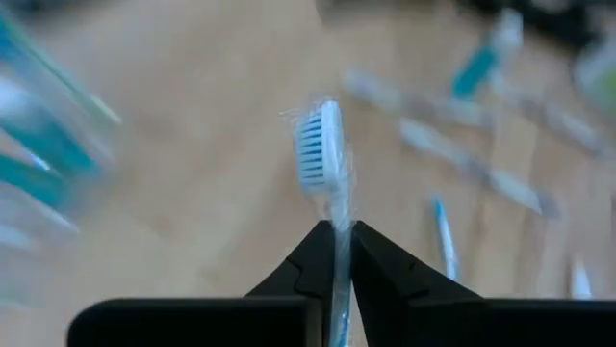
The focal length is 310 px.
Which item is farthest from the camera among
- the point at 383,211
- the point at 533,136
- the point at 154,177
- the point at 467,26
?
the point at 467,26

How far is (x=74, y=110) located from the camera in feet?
0.92

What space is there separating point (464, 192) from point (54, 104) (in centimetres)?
39.7

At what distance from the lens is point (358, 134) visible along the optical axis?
0.32m

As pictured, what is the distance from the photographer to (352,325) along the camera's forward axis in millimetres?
234

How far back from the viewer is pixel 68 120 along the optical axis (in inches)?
10.86

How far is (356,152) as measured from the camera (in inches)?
12.31

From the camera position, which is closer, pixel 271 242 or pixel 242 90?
pixel 271 242

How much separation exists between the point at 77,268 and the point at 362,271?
23.0 centimetres

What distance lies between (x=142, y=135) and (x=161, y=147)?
0.85 inches

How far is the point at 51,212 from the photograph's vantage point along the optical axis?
0.23 m

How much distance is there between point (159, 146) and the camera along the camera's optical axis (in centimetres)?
27.9

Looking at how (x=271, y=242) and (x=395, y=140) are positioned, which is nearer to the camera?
(x=271, y=242)

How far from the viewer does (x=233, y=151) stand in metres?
0.29

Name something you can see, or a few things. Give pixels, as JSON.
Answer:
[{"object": "blue-bristled toothbrush", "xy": [322, 159]}]

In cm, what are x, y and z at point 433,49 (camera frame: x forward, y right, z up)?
(41.4, 16.4, 17.0)

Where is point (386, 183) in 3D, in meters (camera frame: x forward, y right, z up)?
(0.301, 0.073, -0.007)

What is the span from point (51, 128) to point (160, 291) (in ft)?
0.45
